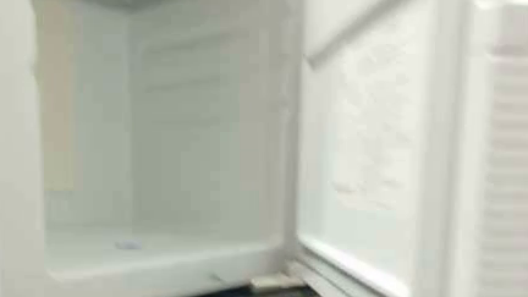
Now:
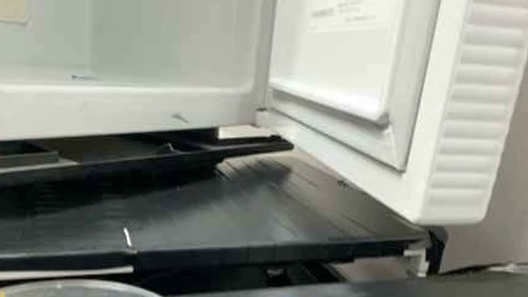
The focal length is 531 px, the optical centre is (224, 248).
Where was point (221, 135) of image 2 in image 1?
[255, 285]
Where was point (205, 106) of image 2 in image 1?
[239, 264]
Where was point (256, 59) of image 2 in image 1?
[284, 217]
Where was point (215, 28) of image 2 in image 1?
[245, 190]
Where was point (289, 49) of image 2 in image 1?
[315, 213]
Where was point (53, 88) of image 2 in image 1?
[102, 270]
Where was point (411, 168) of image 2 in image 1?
out of view
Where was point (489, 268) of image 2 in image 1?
out of view
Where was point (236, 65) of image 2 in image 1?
[266, 222]
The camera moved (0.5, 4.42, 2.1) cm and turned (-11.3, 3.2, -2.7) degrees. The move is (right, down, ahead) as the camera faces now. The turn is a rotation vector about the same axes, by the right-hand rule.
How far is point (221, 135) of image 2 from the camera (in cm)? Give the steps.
Same point in image 1: (255, 285)
Lens distortion: small
Corrected for the turn = (255, 285) rotated by (11.3, -3.2, 2.7) degrees = (226, 181)
Parallax in y = 181 - 135 = 46 px
Pixels from centre = 181 - 248 = -67 px
Depth = (focal length × move down - pixels from centre × move ahead) / parallax = (531 × 4.42 - (-67) × 2.1) / 46 = (2347.02 - (-140.7)) / 46 = 2487.72 / 46 = 54.1 cm
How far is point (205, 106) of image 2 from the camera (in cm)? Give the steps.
Same point in image 1: (239, 264)
Lens distortion: small
Corrected for the turn = (239, 264) rotated by (11.3, -3.2, 2.7) degrees = (211, 158)
Parallax in y = 158 - 106 = 52 px
Pixels from centre = 158 - 248 = -90 px
Depth = (focal length × move down - pixels from centre × move ahead) / parallax = (531 × 4.42 - (-90) × 2.1) / 52 = (2347.02 - (-189)) / 52 = 2536.02 / 52 = 48.8 cm
